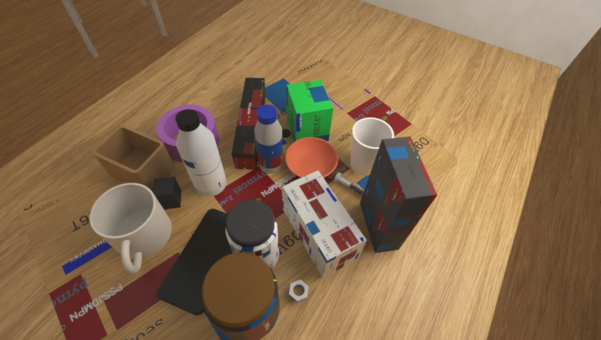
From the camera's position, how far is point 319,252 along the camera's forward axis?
1.460 ft

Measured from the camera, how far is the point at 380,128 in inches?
22.15

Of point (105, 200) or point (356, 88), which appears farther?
point (356, 88)

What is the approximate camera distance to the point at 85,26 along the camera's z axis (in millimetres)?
1931

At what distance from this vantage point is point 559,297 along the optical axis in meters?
1.105

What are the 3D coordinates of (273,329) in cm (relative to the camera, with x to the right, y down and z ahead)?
(-3.6, 21.6, 44.8)

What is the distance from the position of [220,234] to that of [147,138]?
0.205 metres

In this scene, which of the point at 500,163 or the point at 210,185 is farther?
the point at 500,163

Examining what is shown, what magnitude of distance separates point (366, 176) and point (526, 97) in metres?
0.436

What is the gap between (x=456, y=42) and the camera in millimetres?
840

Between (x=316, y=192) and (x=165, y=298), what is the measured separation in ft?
0.846

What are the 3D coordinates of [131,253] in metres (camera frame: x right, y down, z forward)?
(-0.246, 0.122, 0.481)

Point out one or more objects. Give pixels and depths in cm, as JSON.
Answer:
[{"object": "bottle", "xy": [200, 154], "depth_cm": 47.2}, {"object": "box", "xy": [308, 110], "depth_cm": 56.4}, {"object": "phone", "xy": [195, 263], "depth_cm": 48.8}, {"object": "block", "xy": [167, 192], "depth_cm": 51.6}]

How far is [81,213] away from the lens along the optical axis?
1.771ft

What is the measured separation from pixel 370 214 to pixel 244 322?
250 millimetres

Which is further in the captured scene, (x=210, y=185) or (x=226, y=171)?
(x=226, y=171)

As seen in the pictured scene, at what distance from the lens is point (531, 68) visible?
0.788 meters

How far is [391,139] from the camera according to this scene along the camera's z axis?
1.397ft
